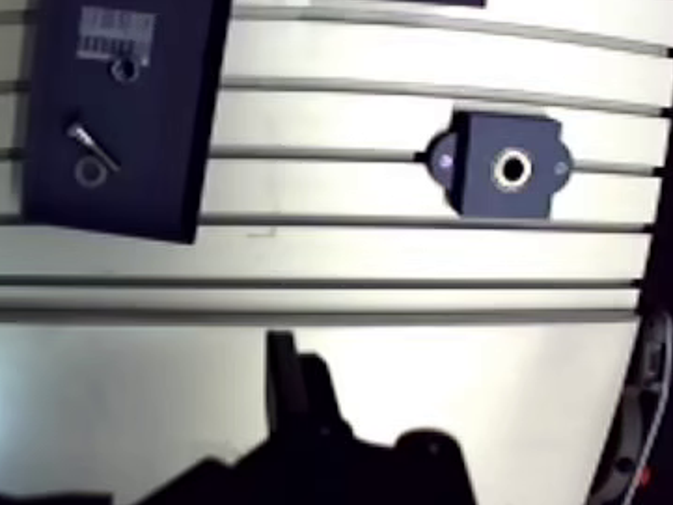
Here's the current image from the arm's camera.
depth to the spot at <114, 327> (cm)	52
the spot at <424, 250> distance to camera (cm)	55
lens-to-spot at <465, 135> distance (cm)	50
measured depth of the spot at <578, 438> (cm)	63
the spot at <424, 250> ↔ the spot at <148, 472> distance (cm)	29
